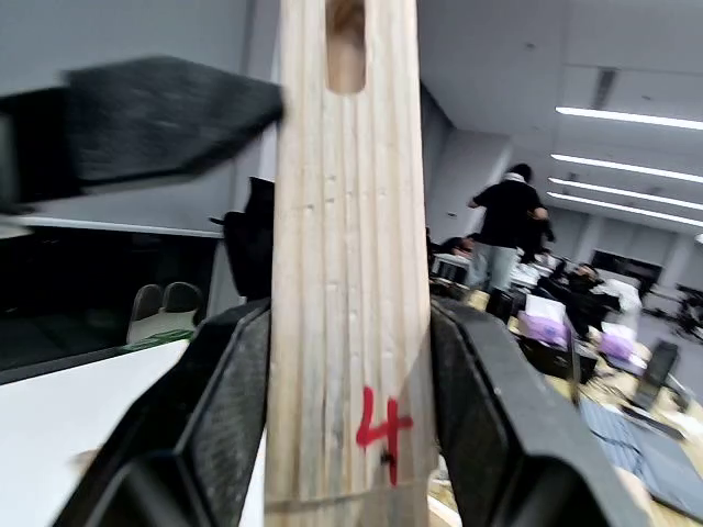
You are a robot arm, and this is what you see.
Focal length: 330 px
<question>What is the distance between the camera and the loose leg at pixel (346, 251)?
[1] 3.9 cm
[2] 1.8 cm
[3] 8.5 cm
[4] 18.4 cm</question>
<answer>[3] 8.5 cm</answer>
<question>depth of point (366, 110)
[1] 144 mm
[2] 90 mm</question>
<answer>[2] 90 mm</answer>
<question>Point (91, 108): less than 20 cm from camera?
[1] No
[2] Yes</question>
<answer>[2] Yes</answer>
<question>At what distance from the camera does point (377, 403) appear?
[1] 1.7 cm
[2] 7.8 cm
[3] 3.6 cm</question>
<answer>[2] 7.8 cm</answer>
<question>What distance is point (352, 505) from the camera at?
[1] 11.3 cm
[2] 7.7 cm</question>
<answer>[2] 7.7 cm</answer>
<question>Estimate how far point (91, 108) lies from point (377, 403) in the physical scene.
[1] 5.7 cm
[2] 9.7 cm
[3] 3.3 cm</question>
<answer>[2] 9.7 cm</answer>
